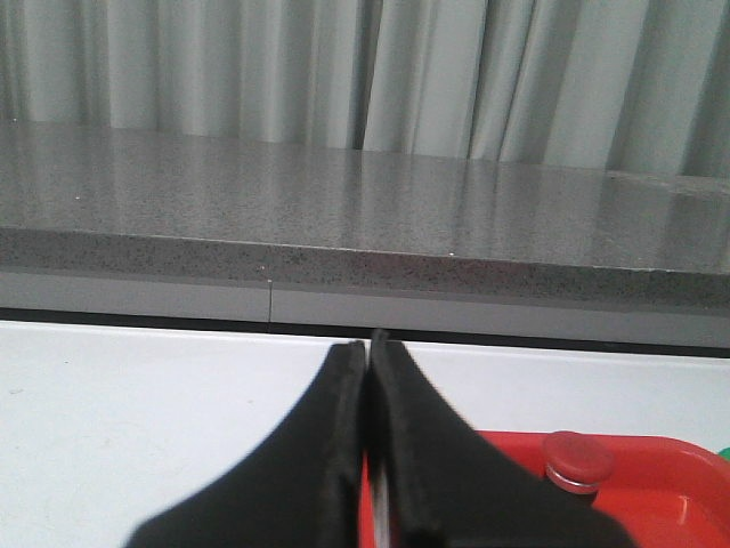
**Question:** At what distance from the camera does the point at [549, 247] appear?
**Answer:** 61.1 centimeters

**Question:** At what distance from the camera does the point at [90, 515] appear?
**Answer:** 34.3 centimeters

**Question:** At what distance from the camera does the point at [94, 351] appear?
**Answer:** 51.6 centimeters

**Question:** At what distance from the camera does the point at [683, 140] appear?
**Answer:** 121.6 centimeters

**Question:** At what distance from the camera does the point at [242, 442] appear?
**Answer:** 41.6 centimeters

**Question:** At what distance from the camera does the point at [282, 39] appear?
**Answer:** 109.4 centimeters

